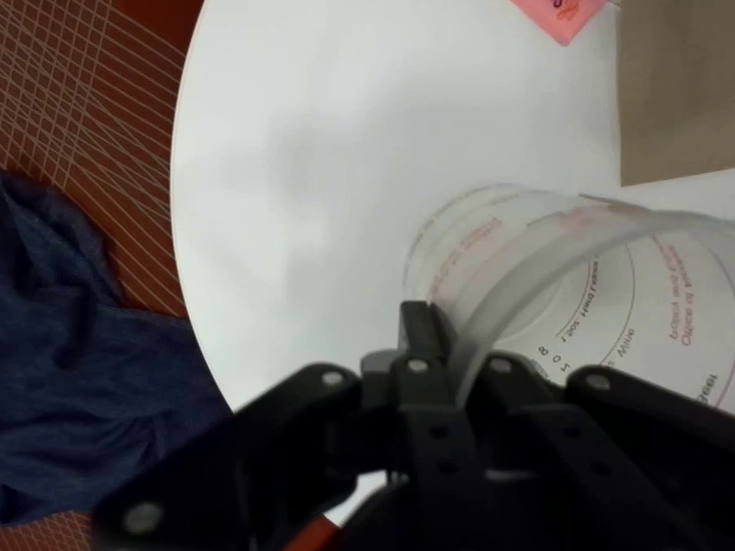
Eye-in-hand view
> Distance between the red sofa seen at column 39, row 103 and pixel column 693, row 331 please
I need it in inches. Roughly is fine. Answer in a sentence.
Measured in 3D, the distance from the red sofa seen at column 39, row 103 to pixel column 693, row 331 is 25 in.
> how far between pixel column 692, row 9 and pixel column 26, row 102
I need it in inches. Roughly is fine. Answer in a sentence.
Pixel column 26, row 102 lies at a distance from pixel column 692, row 9 of about 24 in.
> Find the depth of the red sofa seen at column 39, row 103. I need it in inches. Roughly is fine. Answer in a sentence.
The red sofa seen at column 39, row 103 has a depth from the camera of 24 in.
